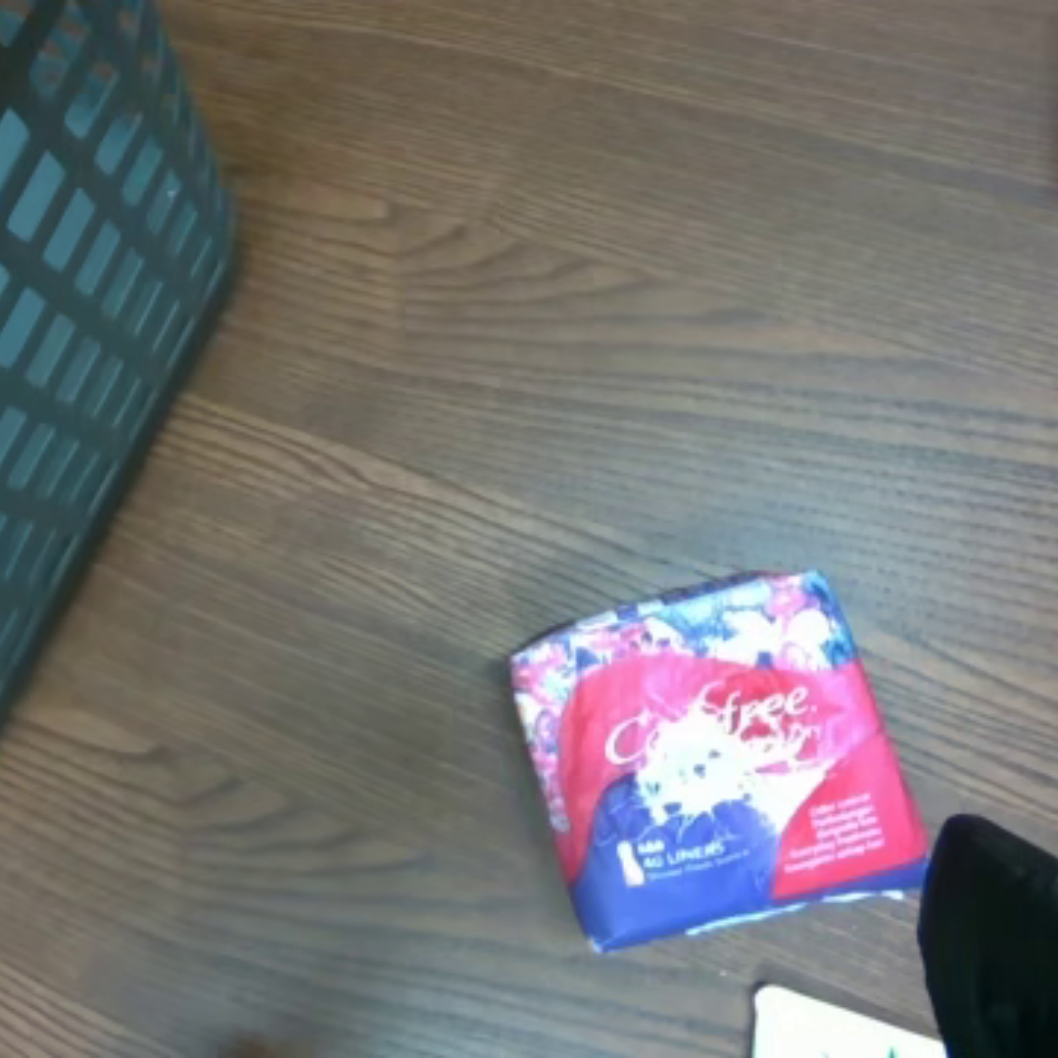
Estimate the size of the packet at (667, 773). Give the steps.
Real span ~ 12.7 cm
Edges: (547, 806), (876, 717)
Apparent span = sqrt((876 - 547)**2 + (806 - 717)**2) = 341 px
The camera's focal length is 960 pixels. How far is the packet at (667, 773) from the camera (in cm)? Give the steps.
Distance = focal length * real span / apparent span = 960 * 12.7 / 341 = 35.8 cm
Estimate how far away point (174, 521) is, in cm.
46.4
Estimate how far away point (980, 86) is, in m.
0.439
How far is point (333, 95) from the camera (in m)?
0.489
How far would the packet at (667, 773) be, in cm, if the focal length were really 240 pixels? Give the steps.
Distance = focal length * real span / apparent span = 240 * 12.7 / 341 = 8.9 cm
